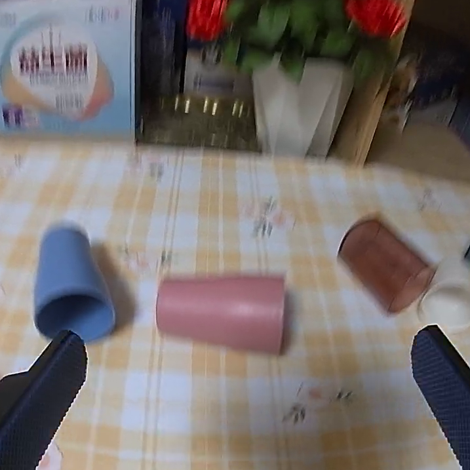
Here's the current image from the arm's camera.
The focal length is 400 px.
Question: Suppose the blue cup @ (69, 265) gets towed away from the pink cup @ (240, 313). Which side of the blue cup @ (69, 265) is at the back, right or left?
Answer: Right

Question: Using column numbers that increase to the right, is the column of the blue cup @ (69, 265) the bigger number compared with the pink cup @ (240, 313)?
Answer: No

